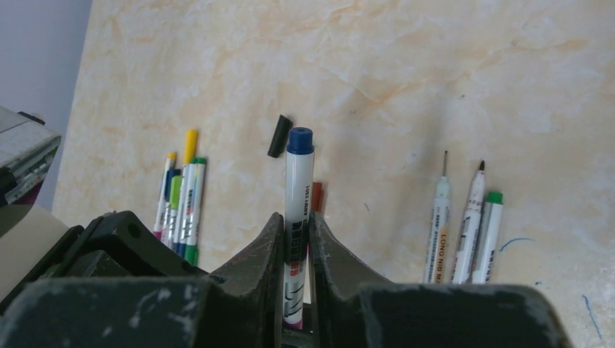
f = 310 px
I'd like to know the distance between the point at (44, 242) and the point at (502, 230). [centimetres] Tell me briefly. Around 25.4 cm, point to point.
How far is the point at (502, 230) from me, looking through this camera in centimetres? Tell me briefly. 21.1 cm or so.
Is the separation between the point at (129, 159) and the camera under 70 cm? Yep
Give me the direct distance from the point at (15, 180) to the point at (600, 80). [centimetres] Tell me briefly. Estimated: 29.9 cm.
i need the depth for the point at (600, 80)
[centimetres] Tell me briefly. I'd say 19.1 cm.
